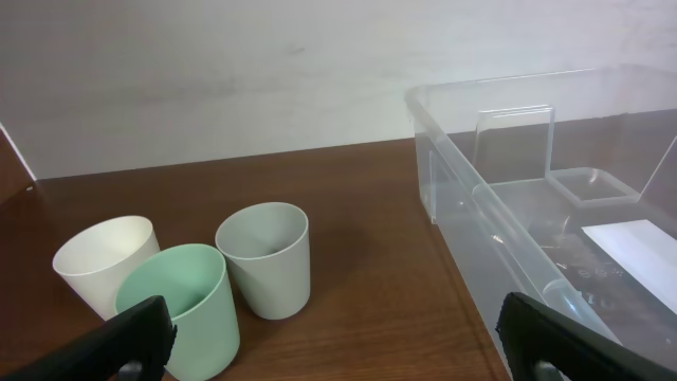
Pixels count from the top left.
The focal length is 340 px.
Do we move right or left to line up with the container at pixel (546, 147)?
Right
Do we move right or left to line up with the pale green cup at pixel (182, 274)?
Left
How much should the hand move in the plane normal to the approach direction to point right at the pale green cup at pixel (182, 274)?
129mm to the left / 113mm down
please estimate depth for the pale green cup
Approx. 282mm
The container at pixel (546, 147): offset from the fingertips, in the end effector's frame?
263mm to the right / 70mm down / 346mm forward
